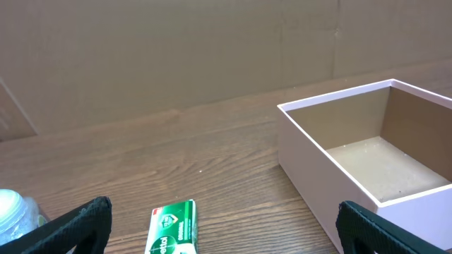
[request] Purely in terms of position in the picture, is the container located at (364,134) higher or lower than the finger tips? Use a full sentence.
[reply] In the picture, the container located at (364,134) appears higher than the finger tips.
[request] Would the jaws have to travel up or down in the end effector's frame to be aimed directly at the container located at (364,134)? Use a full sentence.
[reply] In the gripper's frame, pointing straight at the container located at (364,134) requires the gripper to move down.
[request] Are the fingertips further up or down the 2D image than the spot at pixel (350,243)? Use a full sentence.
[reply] The fingertips are further up in the 2D image.
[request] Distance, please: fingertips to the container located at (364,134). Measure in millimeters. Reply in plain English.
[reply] Distance from the fingertips to the container located at (364,134): 350 mm.
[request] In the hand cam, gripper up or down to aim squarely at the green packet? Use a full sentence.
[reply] In the camera picture, the jaws need to travel toward the green packet by going down.
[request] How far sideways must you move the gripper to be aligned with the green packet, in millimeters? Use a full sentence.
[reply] Taken left-right from the claw, the green packet is located 60 mm left.
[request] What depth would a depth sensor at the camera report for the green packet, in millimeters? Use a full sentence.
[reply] The distance between the camera and the green packet comes out to 256 mm.
